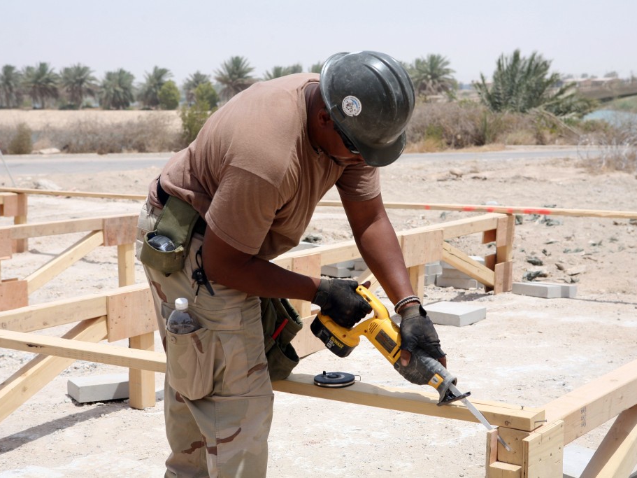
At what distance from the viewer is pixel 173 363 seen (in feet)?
7.51

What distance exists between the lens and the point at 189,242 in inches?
89.2

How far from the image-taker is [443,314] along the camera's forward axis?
20.8 ft

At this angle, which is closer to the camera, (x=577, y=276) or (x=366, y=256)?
(x=366, y=256)

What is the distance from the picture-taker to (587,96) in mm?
32983

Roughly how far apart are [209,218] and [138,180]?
15102mm

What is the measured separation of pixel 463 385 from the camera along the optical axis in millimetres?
4812

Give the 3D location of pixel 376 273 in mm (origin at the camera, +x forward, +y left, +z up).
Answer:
(2568, -213, -126)

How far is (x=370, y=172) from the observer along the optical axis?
8.26 ft

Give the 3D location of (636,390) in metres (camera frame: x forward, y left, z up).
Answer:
(2.38, -1.09, -0.52)

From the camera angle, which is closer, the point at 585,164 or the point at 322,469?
the point at 322,469

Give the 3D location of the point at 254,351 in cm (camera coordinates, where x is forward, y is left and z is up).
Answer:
(230, 21, -37)

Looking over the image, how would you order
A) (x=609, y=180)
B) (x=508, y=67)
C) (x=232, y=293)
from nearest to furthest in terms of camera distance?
(x=232, y=293)
(x=609, y=180)
(x=508, y=67)

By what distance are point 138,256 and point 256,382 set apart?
1.88ft

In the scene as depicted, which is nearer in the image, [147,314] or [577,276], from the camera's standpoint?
[147,314]

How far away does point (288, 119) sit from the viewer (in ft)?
6.74

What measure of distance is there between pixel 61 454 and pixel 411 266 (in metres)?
3.41

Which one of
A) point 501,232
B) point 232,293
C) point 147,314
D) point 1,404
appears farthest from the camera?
point 501,232

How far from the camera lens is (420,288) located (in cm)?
652

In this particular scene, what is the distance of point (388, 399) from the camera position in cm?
232

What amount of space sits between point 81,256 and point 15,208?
11.0ft

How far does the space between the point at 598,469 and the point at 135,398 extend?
9.91 feet

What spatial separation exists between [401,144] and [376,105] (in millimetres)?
255
